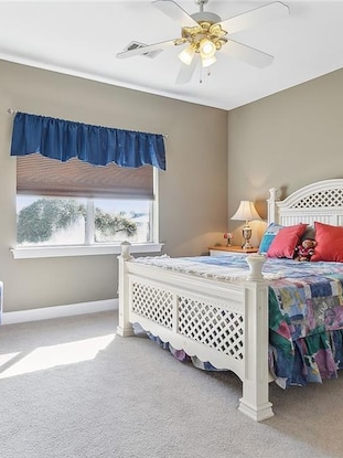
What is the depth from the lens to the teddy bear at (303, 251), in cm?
347.9
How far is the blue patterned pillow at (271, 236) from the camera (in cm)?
407.0
